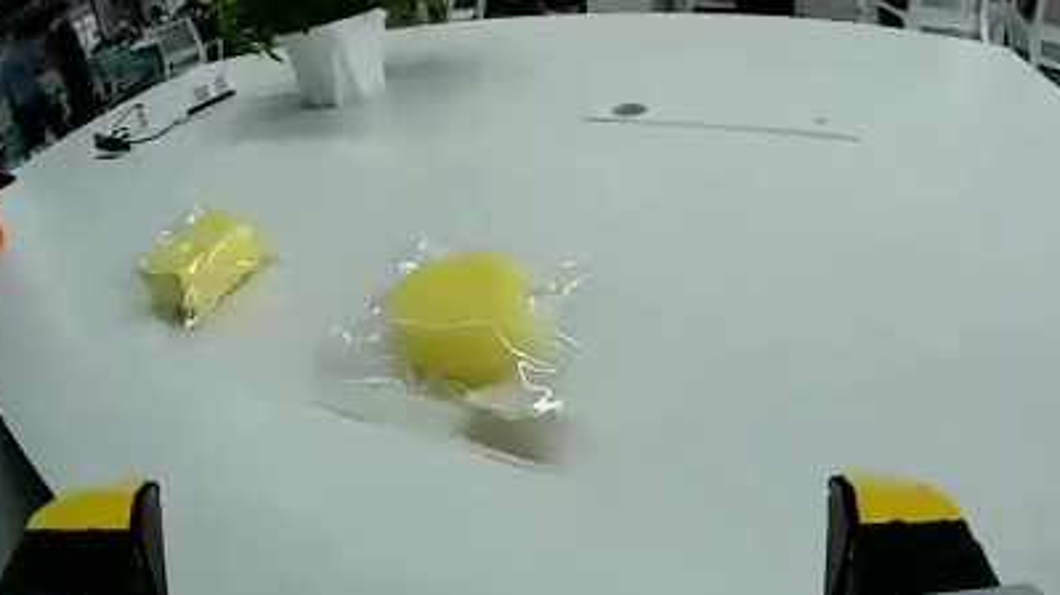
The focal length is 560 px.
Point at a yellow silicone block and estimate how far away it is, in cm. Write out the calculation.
Location: (458, 317)
Opposite edges: (396, 345), (530, 300)
Span in pixels = √((530 − 396)² + (345 − 300)²) = 141 px
Physical span ≈ 7.8 cm
Distance from the camera = focal length × physical span ÷ span in pixels = 560 × 7.8 ÷ 141 = 31.0 cm
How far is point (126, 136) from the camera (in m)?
0.938
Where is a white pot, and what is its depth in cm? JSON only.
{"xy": [336, 59], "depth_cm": 75.8}
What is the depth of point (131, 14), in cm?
490.8
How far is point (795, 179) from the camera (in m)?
0.416
